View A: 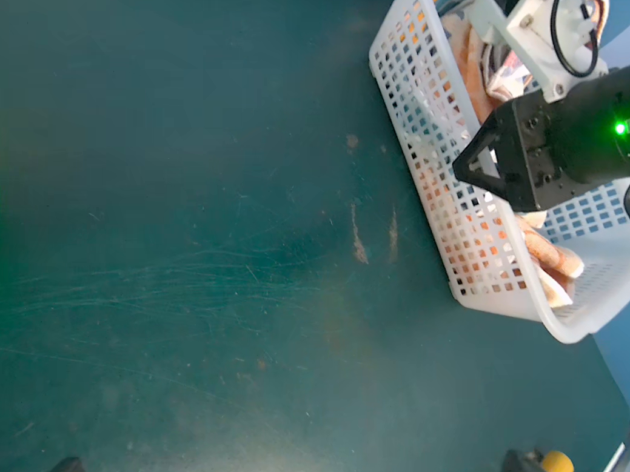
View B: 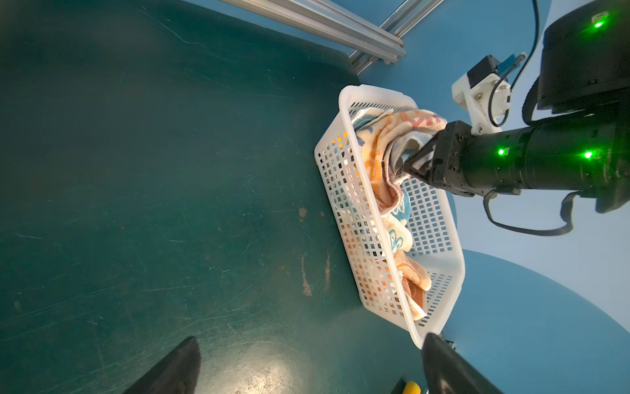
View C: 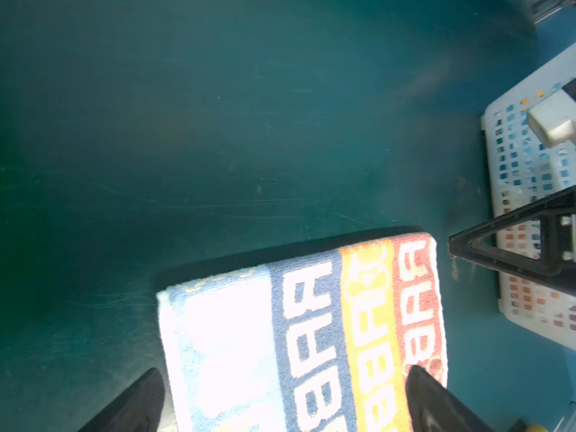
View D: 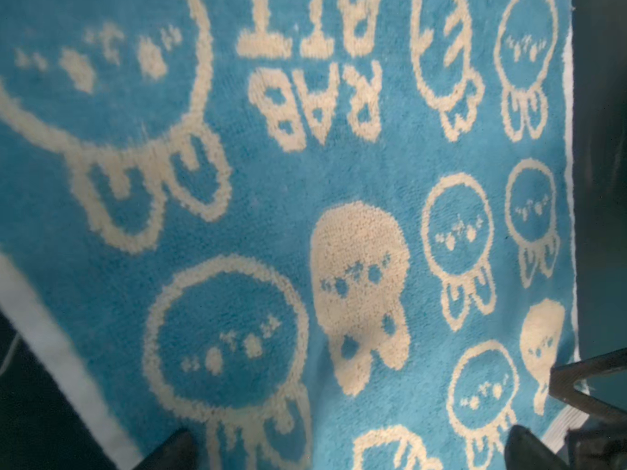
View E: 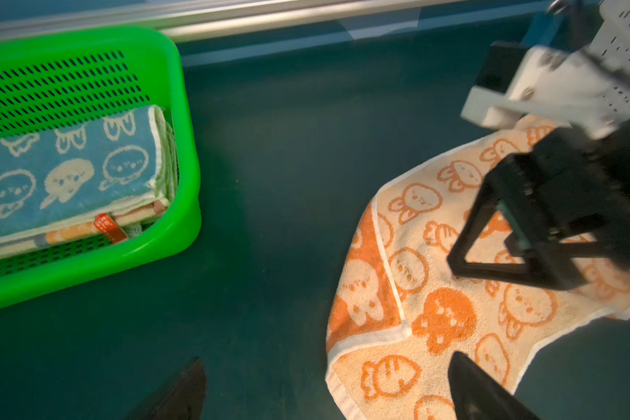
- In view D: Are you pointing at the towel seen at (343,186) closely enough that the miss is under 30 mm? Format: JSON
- {"answer": false}
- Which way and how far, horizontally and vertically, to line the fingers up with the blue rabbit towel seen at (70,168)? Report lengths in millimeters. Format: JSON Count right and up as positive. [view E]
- {"right_mm": -278, "up_mm": 11}
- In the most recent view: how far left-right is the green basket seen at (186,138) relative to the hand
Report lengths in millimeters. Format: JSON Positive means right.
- {"right_mm": -125}
